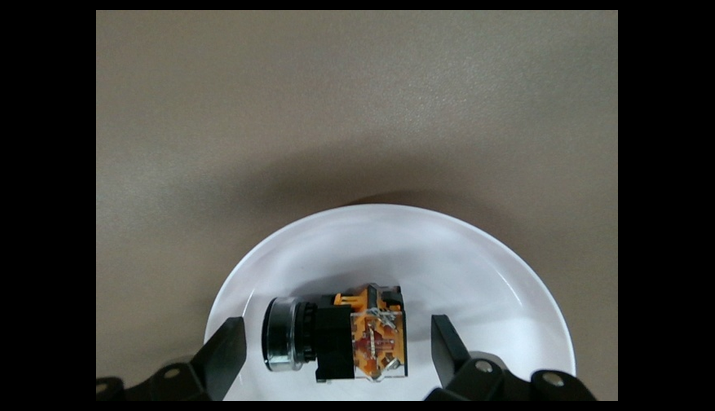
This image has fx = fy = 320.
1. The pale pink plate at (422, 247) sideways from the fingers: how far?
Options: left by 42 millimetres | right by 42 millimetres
right by 42 millimetres
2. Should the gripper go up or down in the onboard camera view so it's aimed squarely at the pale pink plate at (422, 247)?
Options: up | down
up
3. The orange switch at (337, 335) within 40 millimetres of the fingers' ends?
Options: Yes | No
Yes
